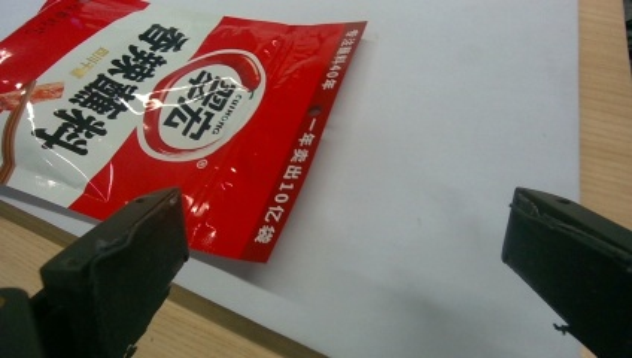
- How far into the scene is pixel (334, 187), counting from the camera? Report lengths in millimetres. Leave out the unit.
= 158
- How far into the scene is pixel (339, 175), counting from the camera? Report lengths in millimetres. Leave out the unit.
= 161
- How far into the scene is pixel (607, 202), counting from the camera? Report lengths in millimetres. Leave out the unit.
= 153
